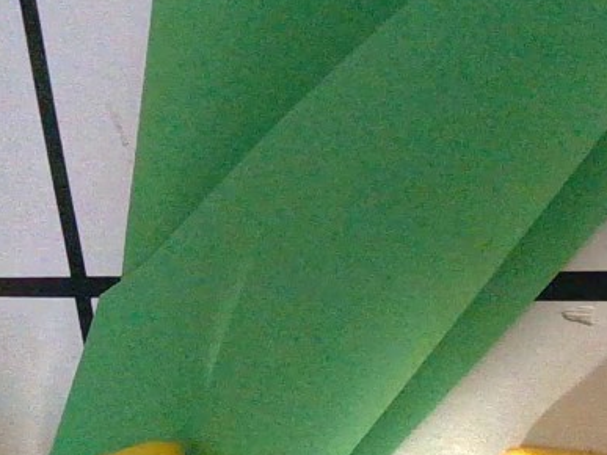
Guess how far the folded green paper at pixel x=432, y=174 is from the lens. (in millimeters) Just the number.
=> 77
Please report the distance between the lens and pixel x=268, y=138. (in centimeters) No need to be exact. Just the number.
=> 9
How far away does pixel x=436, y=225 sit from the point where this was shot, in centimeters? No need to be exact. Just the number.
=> 8
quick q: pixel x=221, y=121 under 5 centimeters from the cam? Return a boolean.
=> False
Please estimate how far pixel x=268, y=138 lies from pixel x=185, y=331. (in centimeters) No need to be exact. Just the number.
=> 3
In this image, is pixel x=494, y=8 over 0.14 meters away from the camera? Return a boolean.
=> False
